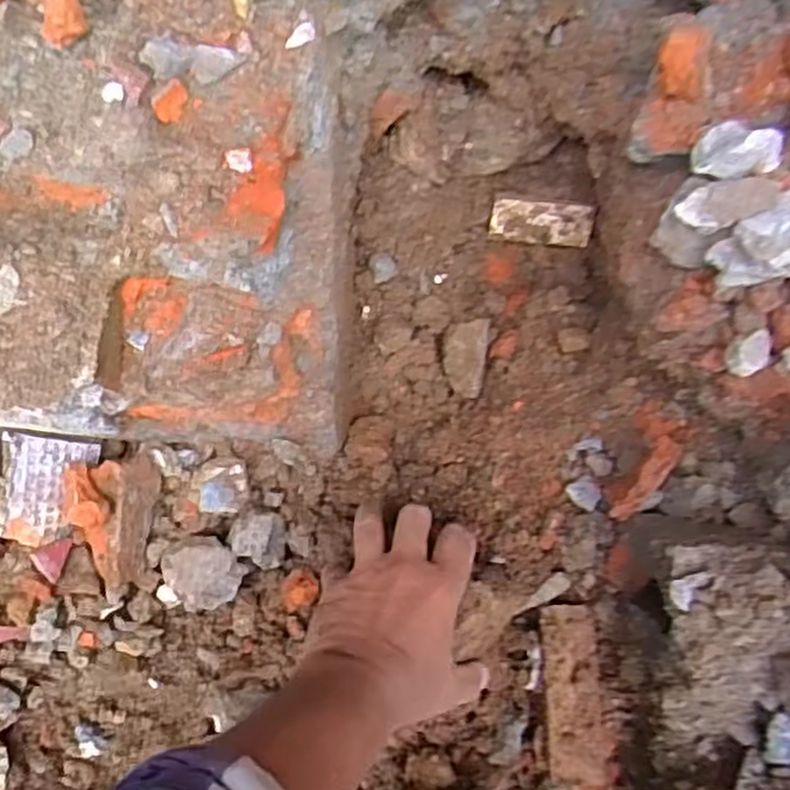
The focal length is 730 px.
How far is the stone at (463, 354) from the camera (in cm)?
57.7
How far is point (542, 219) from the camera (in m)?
0.57
